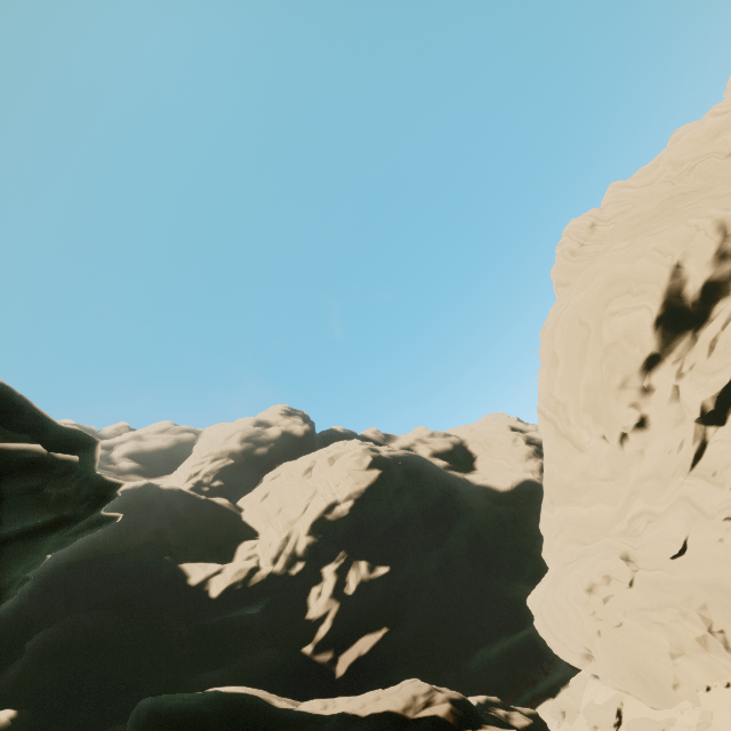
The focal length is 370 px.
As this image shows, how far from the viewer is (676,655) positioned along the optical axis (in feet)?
57.5

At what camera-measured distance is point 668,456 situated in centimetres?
2122

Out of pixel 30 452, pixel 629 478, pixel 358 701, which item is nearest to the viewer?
pixel 30 452

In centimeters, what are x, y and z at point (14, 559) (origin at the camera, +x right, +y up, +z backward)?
(-850, -468, -884)

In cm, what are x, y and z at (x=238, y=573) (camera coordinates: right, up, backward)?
(-1543, -2525, -4428)

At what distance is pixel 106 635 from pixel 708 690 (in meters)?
47.0

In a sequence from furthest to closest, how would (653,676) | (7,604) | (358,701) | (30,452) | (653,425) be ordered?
1. (7,604)
2. (653,425)
3. (653,676)
4. (358,701)
5. (30,452)

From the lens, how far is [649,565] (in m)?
20.0

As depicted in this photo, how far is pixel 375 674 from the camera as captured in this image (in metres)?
38.4

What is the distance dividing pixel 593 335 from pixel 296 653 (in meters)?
41.8

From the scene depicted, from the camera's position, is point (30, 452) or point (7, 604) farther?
point (7, 604)

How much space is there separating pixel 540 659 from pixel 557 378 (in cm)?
3827

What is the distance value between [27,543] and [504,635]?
5186cm

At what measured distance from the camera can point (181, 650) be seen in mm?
37625

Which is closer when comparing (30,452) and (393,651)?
(30,452)

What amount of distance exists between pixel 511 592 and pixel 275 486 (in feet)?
122

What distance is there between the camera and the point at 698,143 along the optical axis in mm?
31625

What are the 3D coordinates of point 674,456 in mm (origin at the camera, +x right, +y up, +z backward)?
(17725, -5209, -20969)

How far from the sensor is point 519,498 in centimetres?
7006

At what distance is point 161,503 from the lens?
54906 millimetres

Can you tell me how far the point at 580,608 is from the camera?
71.5 feet

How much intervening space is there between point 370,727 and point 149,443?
82.0 meters

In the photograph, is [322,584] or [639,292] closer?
[639,292]
